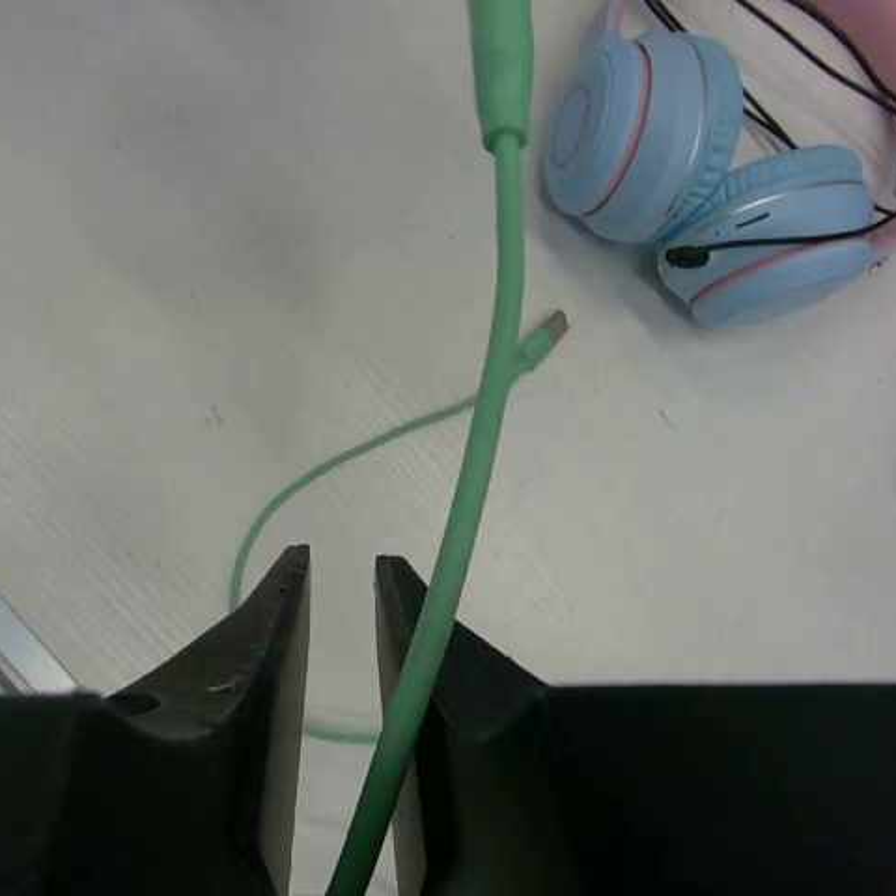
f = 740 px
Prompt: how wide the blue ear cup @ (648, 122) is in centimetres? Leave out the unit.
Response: 7.1

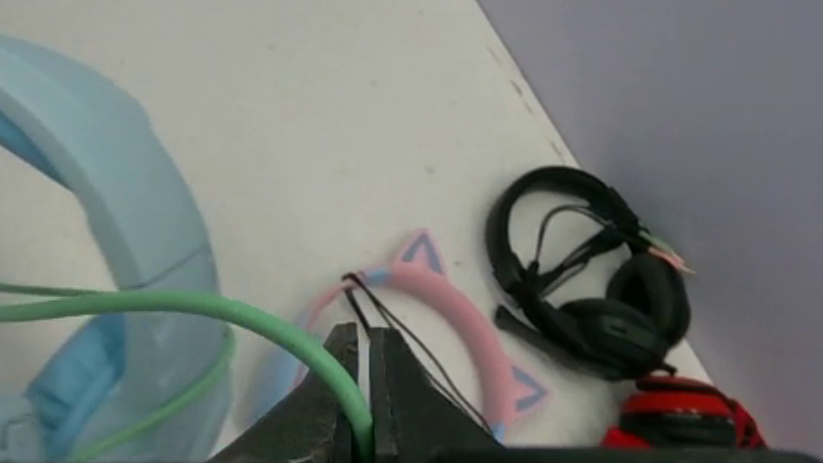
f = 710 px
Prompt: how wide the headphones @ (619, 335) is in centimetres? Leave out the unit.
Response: 18.7

